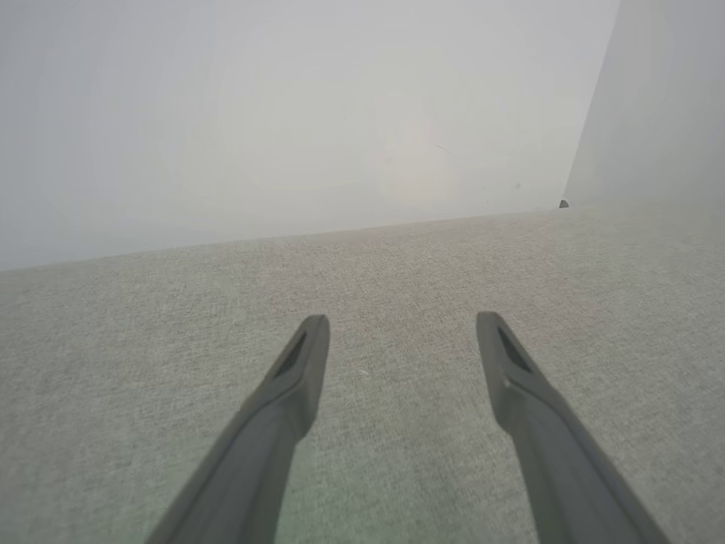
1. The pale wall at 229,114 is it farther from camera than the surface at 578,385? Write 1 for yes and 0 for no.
1
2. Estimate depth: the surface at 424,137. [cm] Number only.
49.6
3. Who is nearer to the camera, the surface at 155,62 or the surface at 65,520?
surface at 65,520
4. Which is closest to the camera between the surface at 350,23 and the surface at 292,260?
surface at 292,260
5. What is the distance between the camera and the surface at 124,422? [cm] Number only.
15.8
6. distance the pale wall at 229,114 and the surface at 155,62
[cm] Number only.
8.2
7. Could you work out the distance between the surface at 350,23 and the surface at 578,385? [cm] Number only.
42.6
